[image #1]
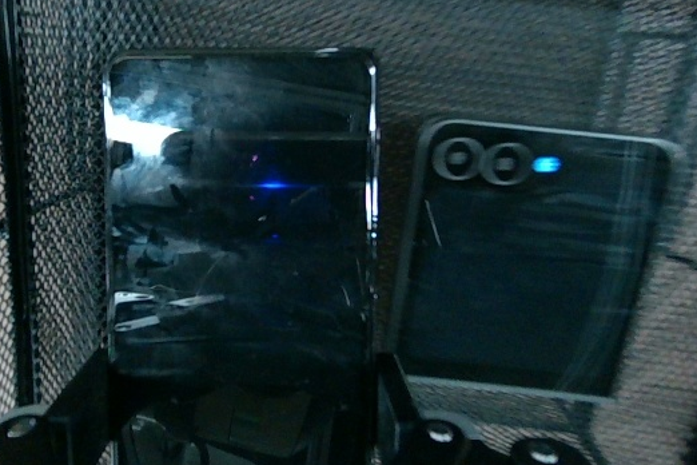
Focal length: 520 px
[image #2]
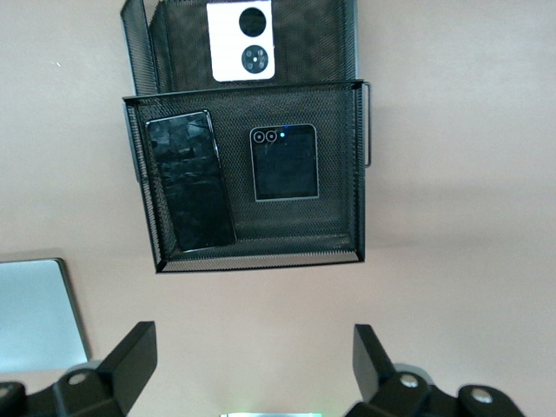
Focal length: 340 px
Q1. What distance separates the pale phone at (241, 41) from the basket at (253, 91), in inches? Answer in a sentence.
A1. The real-world distance between the pale phone at (241, 41) and the basket at (253, 91) is approximately 3.2 inches.

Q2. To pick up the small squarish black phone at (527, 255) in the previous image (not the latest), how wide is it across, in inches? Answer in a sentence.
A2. In reality, the small squarish black phone at (527, 255) in the previous image (not the latest) is 2.7 inches wide.

